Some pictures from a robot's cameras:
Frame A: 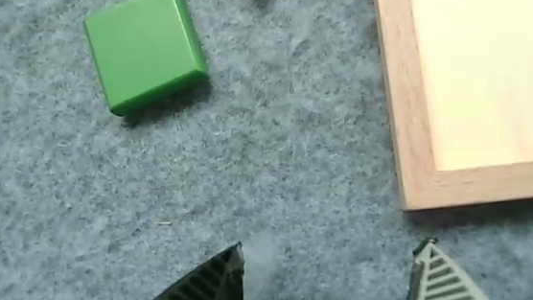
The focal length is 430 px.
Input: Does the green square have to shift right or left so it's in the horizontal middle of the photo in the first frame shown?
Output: right
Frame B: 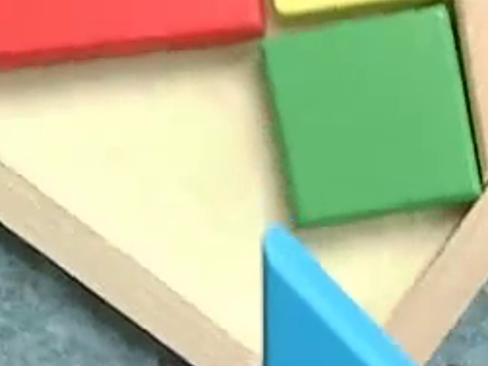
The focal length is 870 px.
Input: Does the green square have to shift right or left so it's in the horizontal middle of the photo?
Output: left
